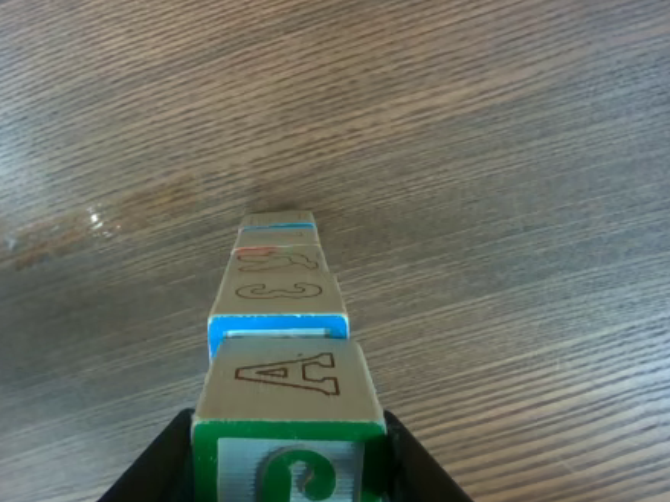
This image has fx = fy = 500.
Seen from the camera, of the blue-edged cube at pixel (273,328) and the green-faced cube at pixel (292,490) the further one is the blue-edged cube.
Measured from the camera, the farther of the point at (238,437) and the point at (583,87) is the point at (583,87).
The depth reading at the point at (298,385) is 8.5 centimeters.
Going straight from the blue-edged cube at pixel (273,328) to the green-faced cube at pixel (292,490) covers 3.5 centimeters.
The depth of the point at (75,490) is 24.4 centimeters.
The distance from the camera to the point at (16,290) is 21.5 centimeters.
